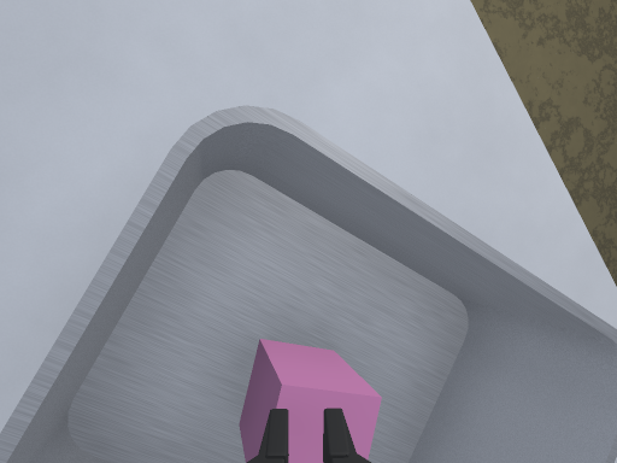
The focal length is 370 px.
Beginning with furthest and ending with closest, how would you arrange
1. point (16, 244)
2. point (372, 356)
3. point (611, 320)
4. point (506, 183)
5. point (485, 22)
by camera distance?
point (485, 22)
point (611, 320)
point (506, 183)
point (372, 356)
point (16, 244)

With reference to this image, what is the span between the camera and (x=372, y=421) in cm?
13.5

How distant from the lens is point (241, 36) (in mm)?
174

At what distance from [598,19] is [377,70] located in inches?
67.68

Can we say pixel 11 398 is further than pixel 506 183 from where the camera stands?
No

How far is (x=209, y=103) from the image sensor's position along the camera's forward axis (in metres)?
0.170

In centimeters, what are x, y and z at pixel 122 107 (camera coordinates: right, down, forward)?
(-8.2, -5.4, 16.0)

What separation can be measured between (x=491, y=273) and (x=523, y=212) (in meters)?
0.122

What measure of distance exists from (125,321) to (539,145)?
24.8 centimetres

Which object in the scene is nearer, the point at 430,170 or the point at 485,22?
the point at 430,170

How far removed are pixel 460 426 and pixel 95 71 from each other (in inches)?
9.34

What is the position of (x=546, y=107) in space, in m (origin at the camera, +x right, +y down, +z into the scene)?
(0.849, -0.441, 1.305)

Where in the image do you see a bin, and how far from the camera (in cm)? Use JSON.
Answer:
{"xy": [318, 294], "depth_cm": 18.4}

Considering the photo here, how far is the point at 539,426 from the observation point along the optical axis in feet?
0.495

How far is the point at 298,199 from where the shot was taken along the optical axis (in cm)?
17.2

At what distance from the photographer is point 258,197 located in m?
0.174

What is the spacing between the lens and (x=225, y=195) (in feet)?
0.559

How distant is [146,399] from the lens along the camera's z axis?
0.533ft

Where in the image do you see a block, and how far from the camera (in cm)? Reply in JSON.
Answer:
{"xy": [306, 398], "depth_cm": 12.8}
